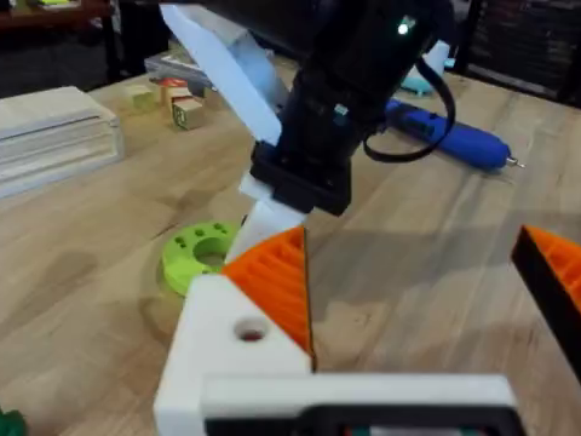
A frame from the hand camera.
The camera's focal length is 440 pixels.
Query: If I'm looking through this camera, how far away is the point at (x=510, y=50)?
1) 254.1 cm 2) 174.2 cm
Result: 2) 174.2 cm
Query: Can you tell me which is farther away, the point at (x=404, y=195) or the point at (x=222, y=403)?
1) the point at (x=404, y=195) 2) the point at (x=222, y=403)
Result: 1) the point at (x=404, y=195)
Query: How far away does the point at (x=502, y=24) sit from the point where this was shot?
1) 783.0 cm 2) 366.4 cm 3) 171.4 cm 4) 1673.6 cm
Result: 3) 171.4 cm
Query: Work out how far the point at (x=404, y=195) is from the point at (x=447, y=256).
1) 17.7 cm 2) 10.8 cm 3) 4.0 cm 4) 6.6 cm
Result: 2) 10.8 cm
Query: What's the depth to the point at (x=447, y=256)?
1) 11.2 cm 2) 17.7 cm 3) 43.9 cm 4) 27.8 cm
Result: 3) 43.9 cm
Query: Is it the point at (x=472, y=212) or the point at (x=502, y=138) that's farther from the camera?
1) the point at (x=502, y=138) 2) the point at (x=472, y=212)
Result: 1) the point at (x=502, y=138)
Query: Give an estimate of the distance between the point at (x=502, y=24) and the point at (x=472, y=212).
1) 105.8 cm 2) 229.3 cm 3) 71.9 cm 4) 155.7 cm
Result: 4) 155.7 cm
